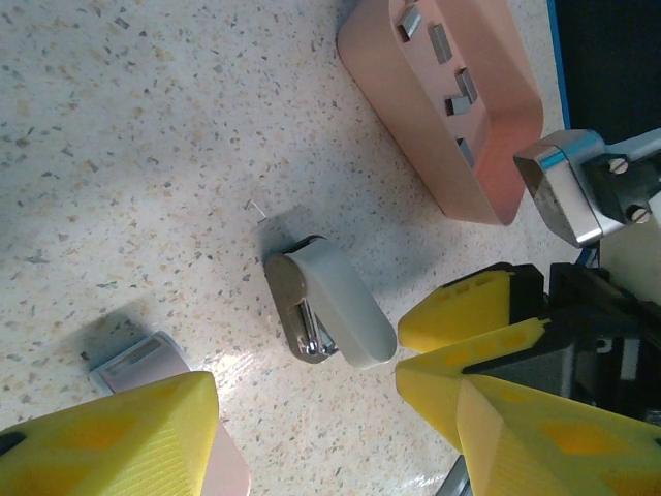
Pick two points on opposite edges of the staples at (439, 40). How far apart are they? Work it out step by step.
Physical size ~ 2.6 cm
Opposite edges: (434, 25), (446, 61)
Apparent size = sqrt((446 - 434)**2 + (61 - 25)**2) = 38 px
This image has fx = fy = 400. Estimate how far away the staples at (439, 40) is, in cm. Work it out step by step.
Distance from the camera = focal length * physical size / apparent size = 400 * 2.6 / 38 = 27.4 cm
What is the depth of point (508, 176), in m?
0.32
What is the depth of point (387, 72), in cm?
21.4
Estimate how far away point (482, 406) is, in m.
0.08
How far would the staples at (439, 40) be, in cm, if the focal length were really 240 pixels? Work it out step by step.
Distance from the camera = focal length * physical size / apparent size = 240 * 2.6 / 38 = 16.4 cm
